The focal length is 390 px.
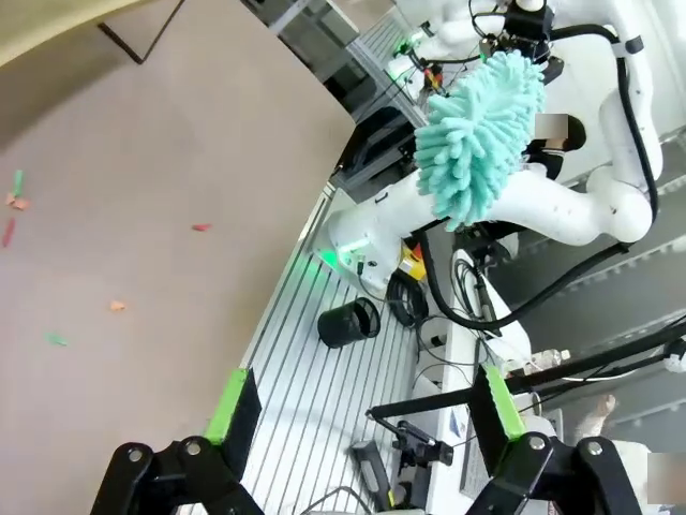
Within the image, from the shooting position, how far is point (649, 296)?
2.235 meters

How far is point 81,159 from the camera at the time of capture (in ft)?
1.360

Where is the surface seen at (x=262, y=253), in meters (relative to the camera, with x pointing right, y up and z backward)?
(-0.145, 0.039, -0.620)

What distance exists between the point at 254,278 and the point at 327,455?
0.995ft

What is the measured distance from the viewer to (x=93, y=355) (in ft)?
1.152

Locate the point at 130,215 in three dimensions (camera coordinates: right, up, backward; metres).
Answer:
(-0.293, 0.083, -0.452)

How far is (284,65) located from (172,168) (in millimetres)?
608

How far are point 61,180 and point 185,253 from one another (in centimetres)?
20.4

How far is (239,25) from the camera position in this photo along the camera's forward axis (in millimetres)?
875

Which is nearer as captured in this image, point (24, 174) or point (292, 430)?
point (24, 174)

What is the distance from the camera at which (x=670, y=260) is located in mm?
2170

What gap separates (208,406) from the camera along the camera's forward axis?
0.439m

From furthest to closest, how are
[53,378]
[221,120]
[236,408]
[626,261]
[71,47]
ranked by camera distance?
[626,261] → [221,120] → [71,47] → [53,378] → [236,408]

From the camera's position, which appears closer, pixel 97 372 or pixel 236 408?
pixel 236 408

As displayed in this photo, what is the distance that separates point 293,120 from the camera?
864 mm

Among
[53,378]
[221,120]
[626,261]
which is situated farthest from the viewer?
[626,261]

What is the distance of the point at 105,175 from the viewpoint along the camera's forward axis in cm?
43.9

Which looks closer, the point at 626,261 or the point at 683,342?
the point at 683,342

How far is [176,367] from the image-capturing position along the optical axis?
1.404 feet

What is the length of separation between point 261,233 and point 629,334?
2718 millimetres

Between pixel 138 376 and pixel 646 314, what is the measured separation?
2982mm

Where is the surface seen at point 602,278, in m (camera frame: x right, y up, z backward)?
(2.001, -0.007, -2.628)

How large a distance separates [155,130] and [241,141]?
18.7 cm
